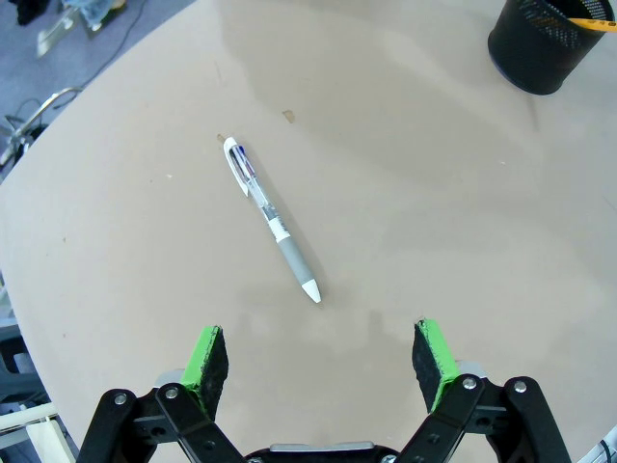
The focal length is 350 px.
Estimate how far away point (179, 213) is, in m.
0.269
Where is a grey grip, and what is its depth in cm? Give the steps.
Pixel: (295, 259)
Edges: (284, 239), (306, 281)
Span in the image = √((306 − 284)² + (281 − 239)²) = 47 px
Actual span ≈ 3.3 cm
Distance from the camera = focal length × actual span ÷ span in the image = 350 × 3.3 ÷ 47 = 24.6 cm
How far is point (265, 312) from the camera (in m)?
0.250
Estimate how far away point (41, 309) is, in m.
0.283
